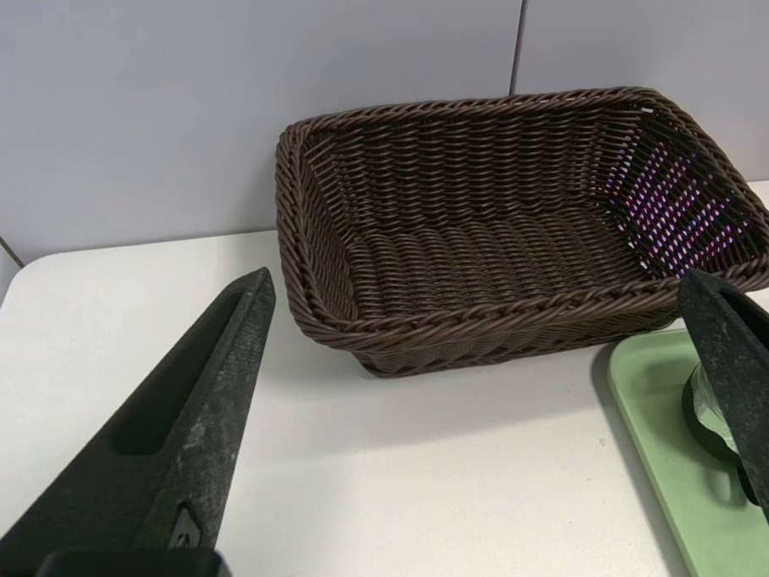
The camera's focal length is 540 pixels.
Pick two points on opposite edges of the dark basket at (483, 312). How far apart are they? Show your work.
Actual size ≈ 30.1 cm
Edges: (280, 256), (752, 191)
Size in pixels = √((752 − 280)² + (256 − 191)²) = 476 px
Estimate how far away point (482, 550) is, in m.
0.304
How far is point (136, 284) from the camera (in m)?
0.421
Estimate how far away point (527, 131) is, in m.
0.415
